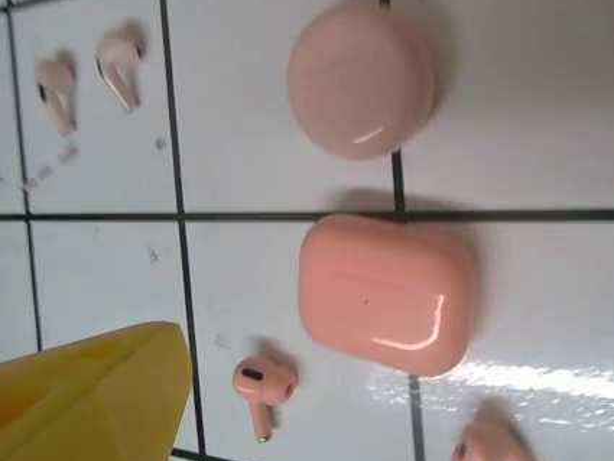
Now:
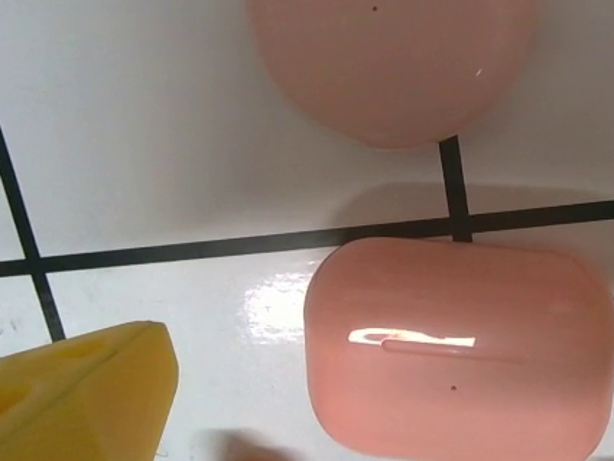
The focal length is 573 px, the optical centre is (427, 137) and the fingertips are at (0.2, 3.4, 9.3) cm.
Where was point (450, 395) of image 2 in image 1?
[364, 307]
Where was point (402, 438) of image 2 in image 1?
[339, 335]
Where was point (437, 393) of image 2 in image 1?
[358, 305]
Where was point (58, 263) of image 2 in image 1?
[191, 217]
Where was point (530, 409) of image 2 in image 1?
[408, 319]
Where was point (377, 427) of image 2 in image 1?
[326, 326]
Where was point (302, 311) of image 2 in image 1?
[299, 254]
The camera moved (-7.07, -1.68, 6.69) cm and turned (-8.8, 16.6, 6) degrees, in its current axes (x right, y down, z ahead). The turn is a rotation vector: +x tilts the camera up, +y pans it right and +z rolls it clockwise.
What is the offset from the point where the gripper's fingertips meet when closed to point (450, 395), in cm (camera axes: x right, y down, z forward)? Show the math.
In image 1: (364, 307)
Lens distortion: small
With the camera's turn undone = (364, 307) rotated by (8.8, -16.6, -6) degrees = (206, 238)
Disparity in x = 206 - 450 = -244 px
Pixels from centre = 206 - 427 = -221 px
Depth = (focal length * move right - pixels from centre * move ahead) / disparity = (573 * (-7.07) - (-221) * 6.69) / (-244) = (-4051.11 - (-1478.49)) / (-244) = -2572.62 / (-244) = 10.5 cm
Right of the camera = (x - centre x) * depth / focal length = (450 - 427) * 10.5 / 573 = 0.4 cm
Down from the camera = (y - centre y) * depth / focal length = (395 - 137) * 10.5 / 573 = 4.7 cm
From the fingertips = (right, down, depth) - fingertips = (0.4, 4.7, 10.5) - (0.2, 3.4, 9.3) = (0.2, 1.3, 1.2) cm
Is that point where the fingertips would close? maybe
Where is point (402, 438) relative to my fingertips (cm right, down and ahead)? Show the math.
In image 1: (339, 335)
Lens distortion: small
With the camera's turn undone = (339, 335) rotated by (8.8, -16.6, -6) degrees = (182, 270)
Disparity in x = 182 - 402 = -220 px
Pixels from centre = 182 - 427 = -245 px
Depth = (focal length * move right - pixels from centre * move ahead) / disparity = (573 * (-7.07) - (-245) * 6.69) / (-220) = (-4051.11 - (-1639.05)) / (-220) = -2412.06 / (-220) = 11.0 cm
Right of the camera = (x - centre x) * depth / focal length = (402 - 427) * 11.0 / 573 = -0.5 cm
Down from the camera = (y - centre y) * depth / focal length = (438 - 137) * 11.0 / 573 = 5.8 cm
From the fingertips = (right, down, depth) - fingertips = (-0.5, 5.8, 11.0) - (0.2, 3.4, 9.3) = (-0.7, 2.4, 1.7) cm
Is that point where the fingertips would close? no
